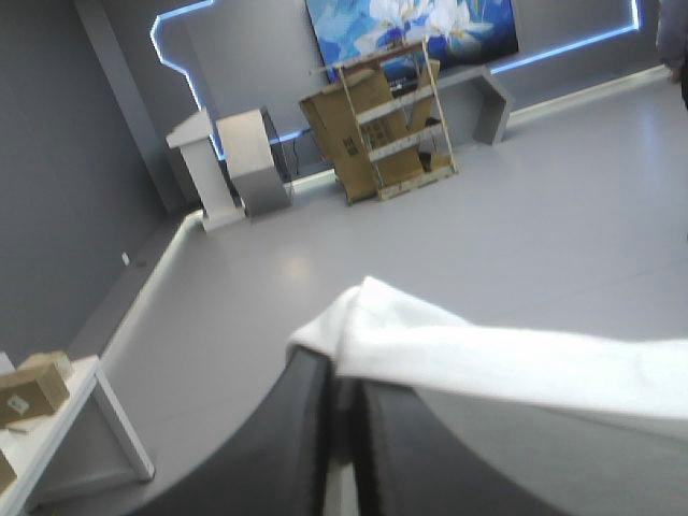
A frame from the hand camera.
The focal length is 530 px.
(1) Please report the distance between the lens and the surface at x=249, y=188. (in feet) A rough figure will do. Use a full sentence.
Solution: The camera is separated from the surface at x=249, y=188 by 15 ft.
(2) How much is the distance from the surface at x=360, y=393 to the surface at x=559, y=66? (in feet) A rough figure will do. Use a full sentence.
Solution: From the surface at x=360, y=393 to the surface at x=559, y=66 it is 17 ft.
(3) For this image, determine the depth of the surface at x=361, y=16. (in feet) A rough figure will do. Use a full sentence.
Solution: The z-distance from the camera to the surface at x=361, y=16 is 15 ft.
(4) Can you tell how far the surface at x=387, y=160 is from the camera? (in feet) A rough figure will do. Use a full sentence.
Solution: In camera coordinates, the surface at x=387, y=160 has a depth of 14 ft.
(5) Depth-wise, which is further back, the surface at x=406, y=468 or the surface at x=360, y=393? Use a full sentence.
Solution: Of the surface at x=406, y=468 and the surface at x=360, y=393, the more distant from the viewpoint is the surface at x=360, y=393.
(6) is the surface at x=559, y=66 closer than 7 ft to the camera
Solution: No
